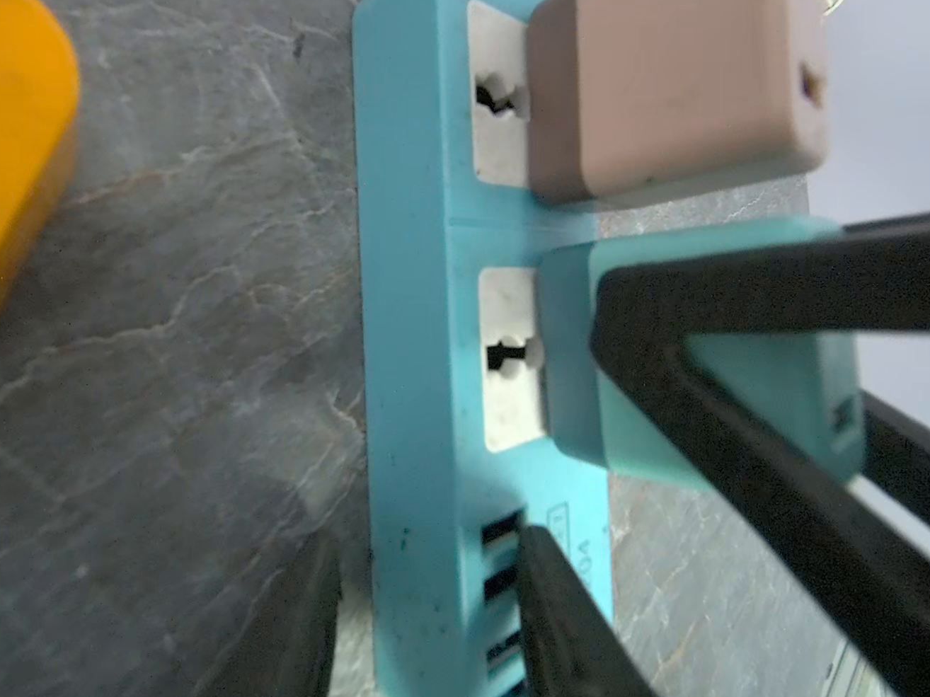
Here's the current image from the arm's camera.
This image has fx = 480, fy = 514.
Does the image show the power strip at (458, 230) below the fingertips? no
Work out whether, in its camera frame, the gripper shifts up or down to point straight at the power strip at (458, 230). up
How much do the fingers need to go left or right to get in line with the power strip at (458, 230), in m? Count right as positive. 0.009
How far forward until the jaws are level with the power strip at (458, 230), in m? 0.024
